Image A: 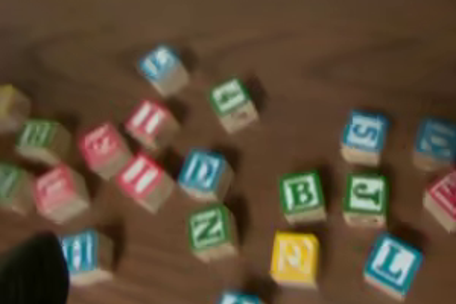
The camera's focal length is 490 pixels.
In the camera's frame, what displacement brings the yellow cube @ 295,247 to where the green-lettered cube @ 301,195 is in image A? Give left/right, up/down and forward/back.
Right by 0.2 inches, up by 1.3 inches and forward by 0.7 inches
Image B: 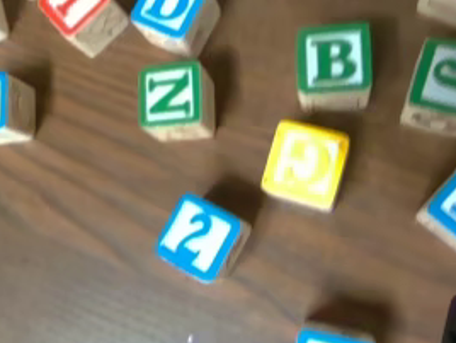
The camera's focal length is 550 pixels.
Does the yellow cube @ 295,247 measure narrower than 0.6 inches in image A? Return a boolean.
False
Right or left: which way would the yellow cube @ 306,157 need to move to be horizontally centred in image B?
Left
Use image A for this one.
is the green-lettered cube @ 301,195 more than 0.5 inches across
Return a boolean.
True
